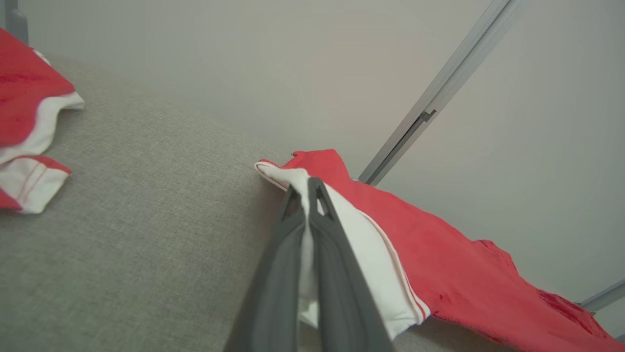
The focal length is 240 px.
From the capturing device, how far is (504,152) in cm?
63.0

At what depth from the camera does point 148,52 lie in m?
0.557

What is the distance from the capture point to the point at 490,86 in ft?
1.811

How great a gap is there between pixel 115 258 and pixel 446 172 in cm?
73.3

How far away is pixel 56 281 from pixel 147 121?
0.606ft

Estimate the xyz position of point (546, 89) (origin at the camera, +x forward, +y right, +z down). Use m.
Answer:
(0.544, 0.561, -0.197)

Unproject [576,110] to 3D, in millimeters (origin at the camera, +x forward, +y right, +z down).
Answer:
(559, 660, -153)

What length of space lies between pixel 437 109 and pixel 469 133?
0.115 meters

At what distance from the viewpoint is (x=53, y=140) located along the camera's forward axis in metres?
0.179

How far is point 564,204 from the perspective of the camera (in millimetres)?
694

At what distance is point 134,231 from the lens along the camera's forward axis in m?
0.155

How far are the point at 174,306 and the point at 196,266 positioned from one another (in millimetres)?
27

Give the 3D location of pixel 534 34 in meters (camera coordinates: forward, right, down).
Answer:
(0.492, 0.487, -0.300)

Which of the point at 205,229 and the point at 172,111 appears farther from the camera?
the point at 172,111

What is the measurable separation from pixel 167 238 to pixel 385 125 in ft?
1.841

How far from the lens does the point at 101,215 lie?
0.498 ft

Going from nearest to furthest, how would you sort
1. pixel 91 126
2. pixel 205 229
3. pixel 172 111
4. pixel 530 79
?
pixel 205 229 < pixel 91 126 < pixel 172 111 < pixel 530 79

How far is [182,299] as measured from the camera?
0.450 feet

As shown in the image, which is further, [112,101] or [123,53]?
[123,53]

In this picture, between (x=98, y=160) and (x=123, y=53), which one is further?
(x=123, y=53)

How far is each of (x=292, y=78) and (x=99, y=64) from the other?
49.6cm

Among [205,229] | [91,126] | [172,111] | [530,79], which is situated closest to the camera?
[205,229]

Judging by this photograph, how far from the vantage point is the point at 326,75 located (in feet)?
1.844
